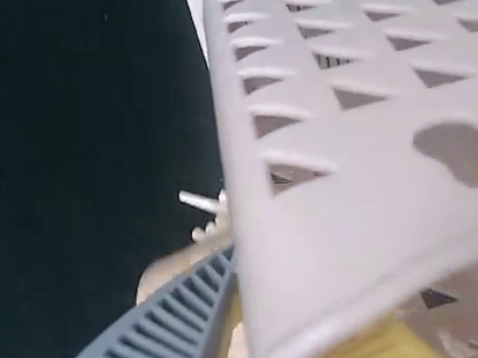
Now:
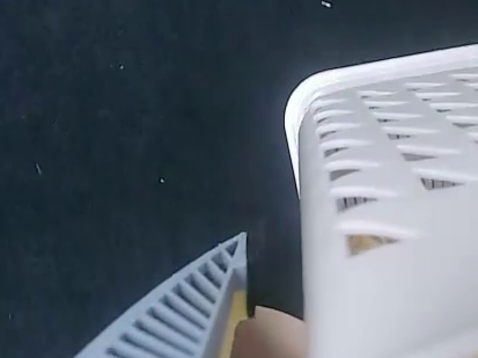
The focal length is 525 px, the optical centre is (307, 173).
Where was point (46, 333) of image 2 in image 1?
[55, 179]
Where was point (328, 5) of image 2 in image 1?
out of view
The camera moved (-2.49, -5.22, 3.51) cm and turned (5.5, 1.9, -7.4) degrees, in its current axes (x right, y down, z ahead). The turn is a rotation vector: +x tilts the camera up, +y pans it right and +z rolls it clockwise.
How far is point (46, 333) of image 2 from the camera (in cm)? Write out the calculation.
In image 1: (55, 179)
Lens distortion: small
Corrected for the turn = (55, 179) rotated by (-5.5, -1.9, 7.4) degrees = (31, 196)
Disparity in y = 196 − 333 = -137 px
Pixels from centre = 196 − 173 = 23 px
Depth = (focal length × move down − pixels from centre × move ahead) ÷ disparity = (525 × (-5.22) − 23 × 3.51) ÷ (-137) = (-2740.5 − 80.73) ÷ (-137) = -2821.23 ÷ (-137) = 20.6 cm
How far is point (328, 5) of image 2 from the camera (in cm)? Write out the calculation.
In image 1: out of view, so can't triangulate
Estimated depth ≈ 20.3 cm
